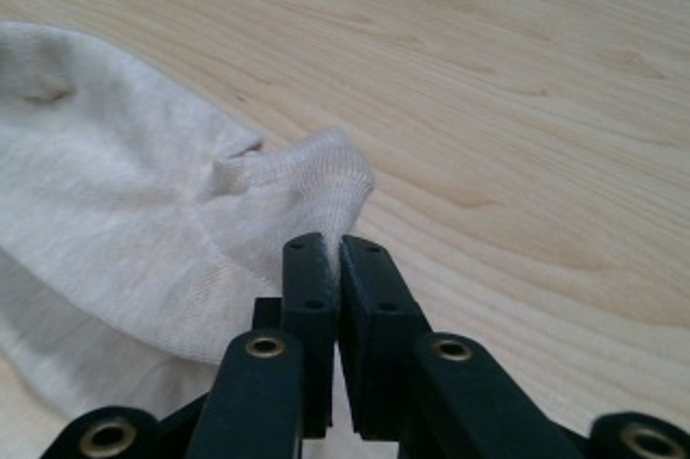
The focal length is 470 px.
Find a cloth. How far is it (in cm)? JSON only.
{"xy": [128, 216], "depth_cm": 14.4}
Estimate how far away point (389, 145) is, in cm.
22.7
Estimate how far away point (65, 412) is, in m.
0.144
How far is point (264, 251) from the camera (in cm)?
12.1
